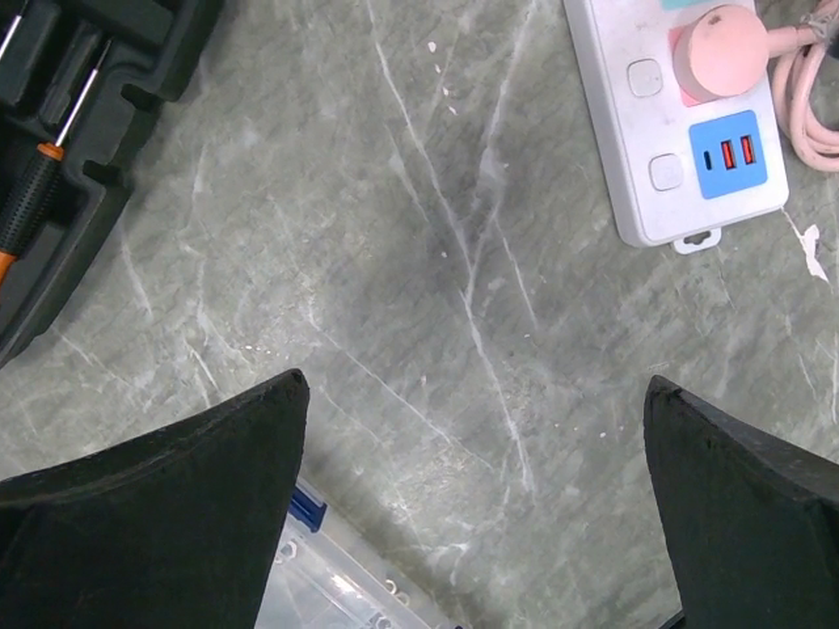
* **fingers to the round pink plug at x=721, y=53 forward along the gripper's axis:** 6 inches.
* **lateral correction for the white power strip at x=690, y=156:** Right.
* **TCP lateral offset to the round pink plug at x=721, y=53:** Right 4 inches.
* **the white power strip at x=690, y=156 forward separation from the jaw tips along the approach axis:** 5 inches.
